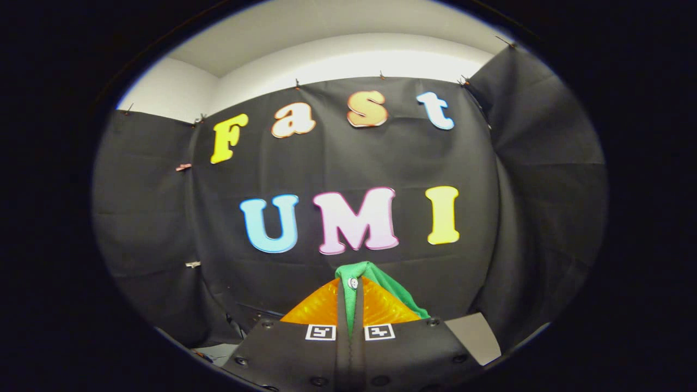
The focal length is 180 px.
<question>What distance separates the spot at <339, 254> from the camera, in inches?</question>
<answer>Roughly 30.5 in from the viewpoint.</answer>
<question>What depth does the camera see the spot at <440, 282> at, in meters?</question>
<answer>It's roughly 0.733 m from the lens.</answer>
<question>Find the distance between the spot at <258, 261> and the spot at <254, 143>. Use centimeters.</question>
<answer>Somewhere around 72.3 cm.</answer>
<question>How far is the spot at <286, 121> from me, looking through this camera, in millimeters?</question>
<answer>811 mm or so.</answer>
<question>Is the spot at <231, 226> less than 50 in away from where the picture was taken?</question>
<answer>yes</answer>
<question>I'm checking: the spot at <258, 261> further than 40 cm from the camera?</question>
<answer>yes</answer>
